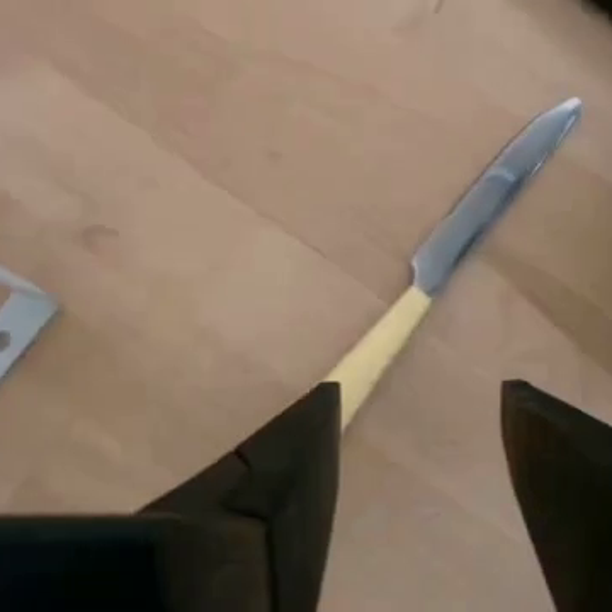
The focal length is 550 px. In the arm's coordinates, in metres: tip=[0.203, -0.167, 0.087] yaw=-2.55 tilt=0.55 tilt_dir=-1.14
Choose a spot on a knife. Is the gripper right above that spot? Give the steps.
Knife: pixel (458, 255)
Spot straight below the gripper: (371, 407)
Error right in the image ≈ 0.032 m
Error up in the image ≈ 0.055 m
Image right, in the arm's axes = (cos(yaw), sin(yaw)) = (cos(-2.55), sin(-2.55)) = (-0.830, -0.558)
Image up, in the arm's axes = (-sin(yaw), cos(yaw)) = (0.558, -0.830)
Move = error right × image right + error up × image up = 0.032 × (-0.830, -0.558) + 0.055 × (0.558, -0.830) = (0.004, -0.064) m
Target = tip + move = (0.203, -0.167) + (0.004, -0.064) = (0.207, -0.231) m
Length of the move = √(0.004² + (-0.064)²) = 0.064 m
Lined up (within 0.02 m)? 0.064 ≥ 0.02, so no
